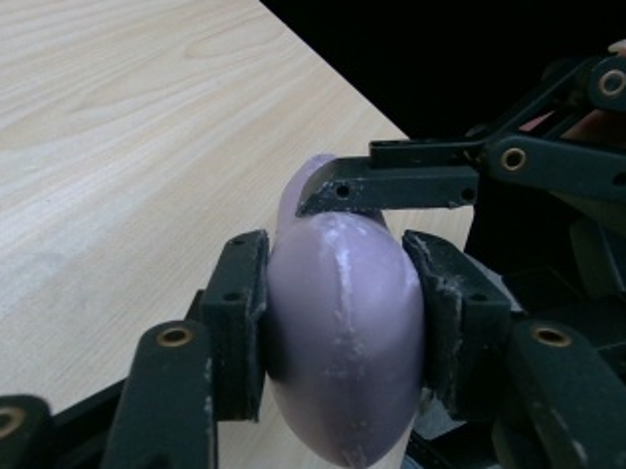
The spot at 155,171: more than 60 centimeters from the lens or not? no
